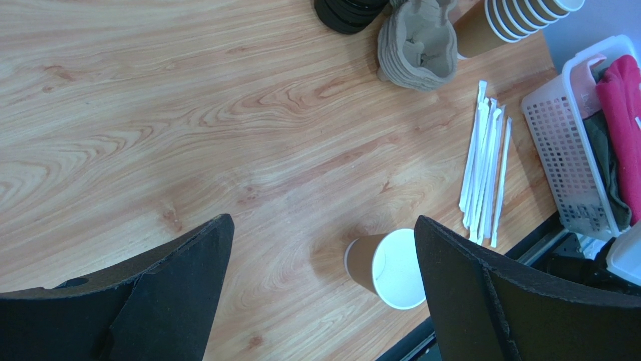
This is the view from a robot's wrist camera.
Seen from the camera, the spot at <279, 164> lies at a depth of 41.0 cm.
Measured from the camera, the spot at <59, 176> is 31.6 cm away.
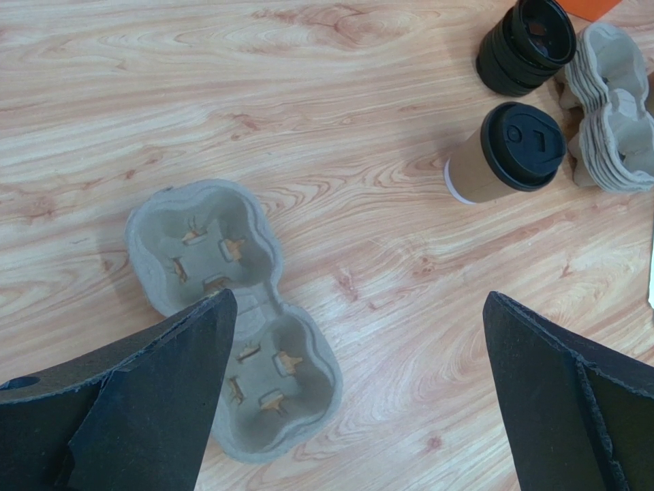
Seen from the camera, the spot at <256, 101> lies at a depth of 43.3 cm.
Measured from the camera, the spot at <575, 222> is 53.5 cm away.
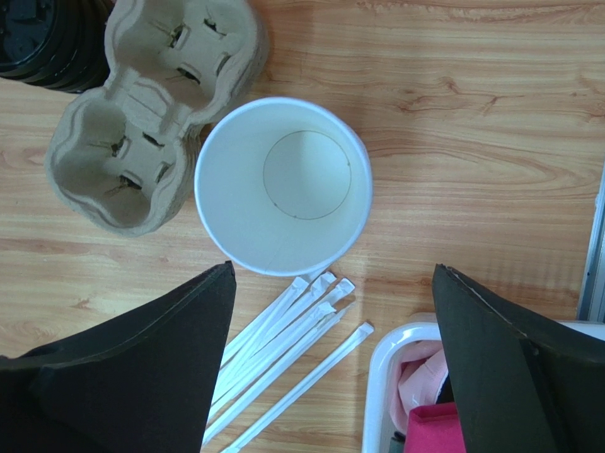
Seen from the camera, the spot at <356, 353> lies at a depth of 41.6 cm.
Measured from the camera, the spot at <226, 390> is 44.7 cm away.
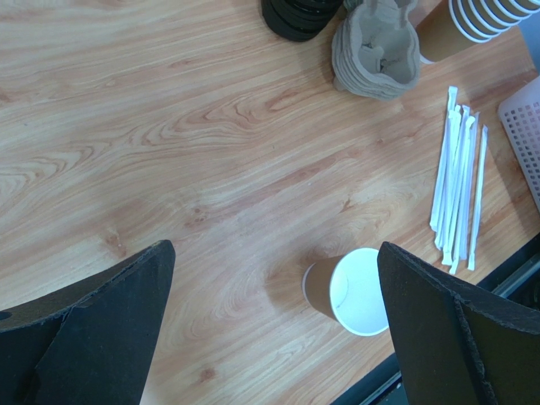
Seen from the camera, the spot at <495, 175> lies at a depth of 59.4 cm.
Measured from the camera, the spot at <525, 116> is 55.9 cm away.
